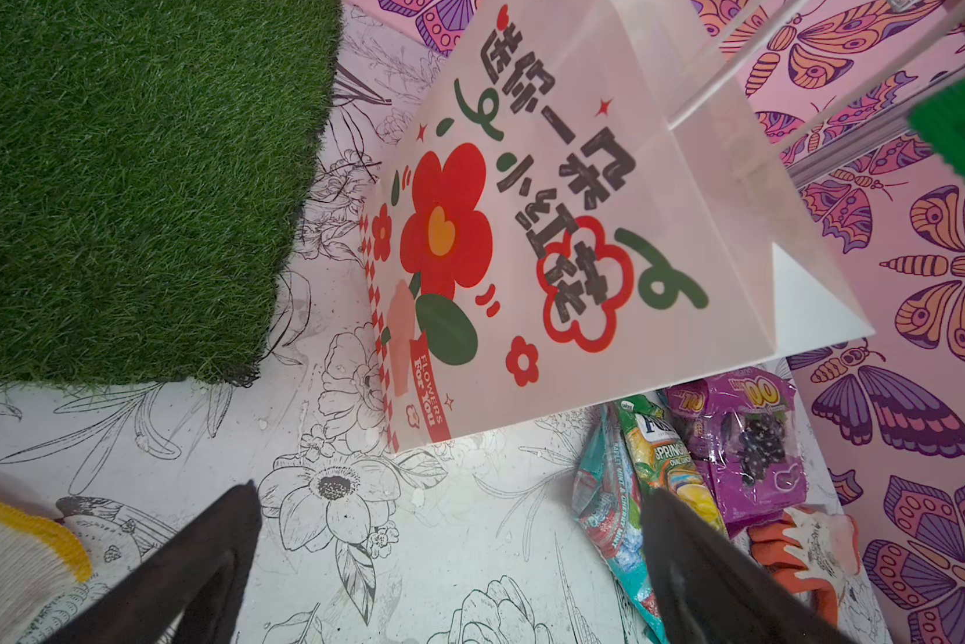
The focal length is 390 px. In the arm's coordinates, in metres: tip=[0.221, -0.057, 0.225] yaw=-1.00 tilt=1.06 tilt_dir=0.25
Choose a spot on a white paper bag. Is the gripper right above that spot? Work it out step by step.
White paper bag: pixel (570, 363)
Where the gripper would land: (296, 516)
Gap right in the image ≈ 0.068 m
Gap up in the image ≈ 0.052 m
Image right, in the arm's axes = (cos(yaw), sin(yaw)) = (cos(-1.00), sin(-1.00)) = (0.540, -0.841)
Image up, in the arm's axes = (-sin(yaw), cos(yaw)) = (0.841, 0.540)
Move = gap right × image right + gap up × image up = 0.068 × (0.540, -0.841) + 0.052 × (0.841, 0.540) = (0.080, -0.029) m
Goal = tip + move = (0.221, -0.057) + (0.080, -0.029) = (0.301, -0.086) m
Distance to move = √(0.080² + (-0.029)²) = 0.085 m
Lined up (within 0.02 m)? 0.085 ≥ 0.02, so no
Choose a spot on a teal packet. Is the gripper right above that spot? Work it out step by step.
Teal packet: pixel (600, 501)
Where the gripper would land: (296, 516)
Gap right in the image ≈ 0.253 m
Gap up in the image ≈ 0.010 m
Image right, in the arm's axes = (cos(yaw), sin(yaw)) = (cos(-1.00), sin(-1.00)) = (0.540, -0.841)
Image up, in the arm's axes = (-sin(yaw), cos(yaw)) = (0.841, 0.540)
Move = gap right × image right + gap up × image up = 0.253 × (0.540, -0.841) + 0.010 × (0.841, 0.540) = (0.145, -0.207) m
Goal = tip + move = (0.221, -0.057) + (0.145, -0.207) = (0.366, -0.264) m
Distance to move = √(0.145² + (-0.207)²) = 0.253 m
Lined up (within 0.02 m)? 0.253 ≥ 0.02, so no
